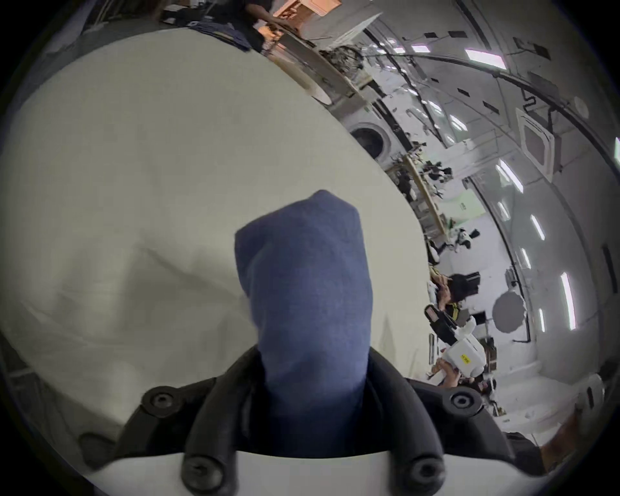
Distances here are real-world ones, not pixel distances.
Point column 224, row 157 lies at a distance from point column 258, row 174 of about 64 mm.
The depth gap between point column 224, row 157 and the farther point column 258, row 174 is 42 mm.
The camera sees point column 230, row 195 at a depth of 239 mm.
